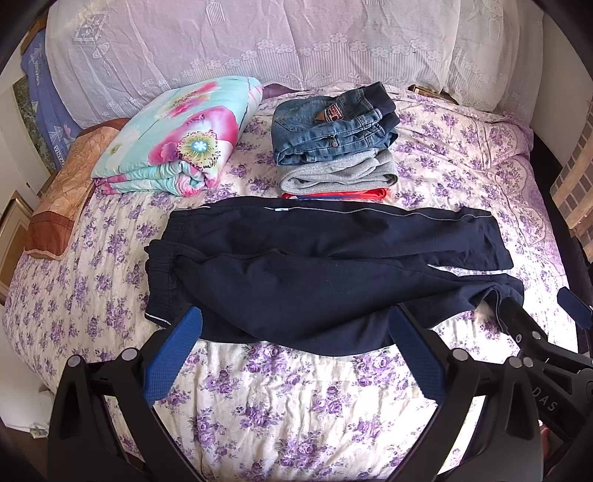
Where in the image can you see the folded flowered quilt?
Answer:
[174, 137]
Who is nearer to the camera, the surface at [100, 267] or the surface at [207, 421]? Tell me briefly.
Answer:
It looks like the surface at [207, 421] is nearer.
